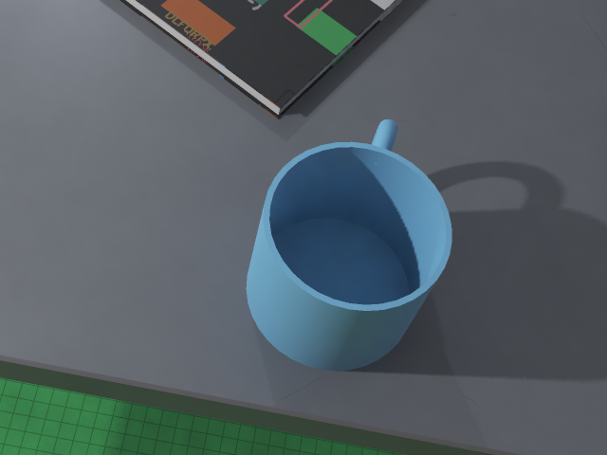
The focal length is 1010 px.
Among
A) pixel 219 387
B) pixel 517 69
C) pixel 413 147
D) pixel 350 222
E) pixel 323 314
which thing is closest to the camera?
pixel 323 314

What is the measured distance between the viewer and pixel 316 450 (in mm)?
1459

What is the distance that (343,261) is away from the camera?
544 millimetres

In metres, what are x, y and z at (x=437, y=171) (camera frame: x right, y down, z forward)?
(0.078, -0.033, 0.587)

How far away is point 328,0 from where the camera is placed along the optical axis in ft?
2.038

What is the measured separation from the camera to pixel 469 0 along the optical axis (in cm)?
65.5

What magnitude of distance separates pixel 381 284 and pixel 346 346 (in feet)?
0.204

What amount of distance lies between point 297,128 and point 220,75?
5.6 centimetres

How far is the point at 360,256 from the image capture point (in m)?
0.547

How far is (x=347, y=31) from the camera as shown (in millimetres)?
611

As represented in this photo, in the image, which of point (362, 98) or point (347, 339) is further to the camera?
point (362, 98)

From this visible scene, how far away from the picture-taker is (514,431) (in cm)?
51.6

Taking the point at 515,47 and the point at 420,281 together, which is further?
the point at 515,47

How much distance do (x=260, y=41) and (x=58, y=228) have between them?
16.5 centimetres

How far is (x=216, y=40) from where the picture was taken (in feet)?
1.946

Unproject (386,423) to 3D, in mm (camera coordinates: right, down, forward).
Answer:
(42, 98, 508)

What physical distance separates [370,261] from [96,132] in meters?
0.168
